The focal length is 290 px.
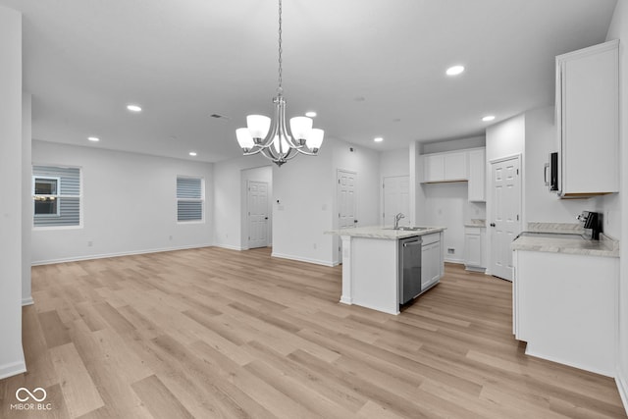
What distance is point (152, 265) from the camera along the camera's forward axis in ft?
19.6

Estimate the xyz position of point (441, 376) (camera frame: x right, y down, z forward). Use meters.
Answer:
(0.91, 1.20, 2.05)

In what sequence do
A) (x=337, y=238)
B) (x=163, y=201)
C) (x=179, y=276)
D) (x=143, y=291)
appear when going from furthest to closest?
(x=163, y=201)
(x=337, y=238)
(x=179, y=276)
(x=143, y=291)

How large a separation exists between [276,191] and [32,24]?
4.97 m

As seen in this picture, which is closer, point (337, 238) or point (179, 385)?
point (179, 385)

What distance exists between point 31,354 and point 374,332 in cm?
297

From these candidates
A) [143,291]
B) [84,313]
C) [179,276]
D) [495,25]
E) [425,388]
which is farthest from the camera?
[179,276]

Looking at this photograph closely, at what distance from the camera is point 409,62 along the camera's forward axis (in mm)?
2857

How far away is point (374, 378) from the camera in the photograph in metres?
2.04

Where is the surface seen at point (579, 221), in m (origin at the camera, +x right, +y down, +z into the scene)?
(3.40, 0.15, 3.66)

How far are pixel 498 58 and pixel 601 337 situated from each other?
8.25 ft

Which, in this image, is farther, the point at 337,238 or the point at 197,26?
the point at 337,238

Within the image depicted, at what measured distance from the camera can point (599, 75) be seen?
2.08 metres

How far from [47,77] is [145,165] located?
464 centimetres

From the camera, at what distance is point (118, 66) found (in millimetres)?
2908

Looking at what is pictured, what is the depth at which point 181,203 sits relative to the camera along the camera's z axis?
846 centimetres

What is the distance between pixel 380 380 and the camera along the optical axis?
201cm

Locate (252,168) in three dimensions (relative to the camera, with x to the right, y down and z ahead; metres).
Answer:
(-1.70, -1.14, 7.91)

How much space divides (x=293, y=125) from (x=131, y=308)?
2959mm

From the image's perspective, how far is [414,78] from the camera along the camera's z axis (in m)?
3.22

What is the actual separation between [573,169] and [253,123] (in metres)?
2.50

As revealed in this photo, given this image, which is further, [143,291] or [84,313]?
[143,291]

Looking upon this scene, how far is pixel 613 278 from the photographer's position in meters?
1.99
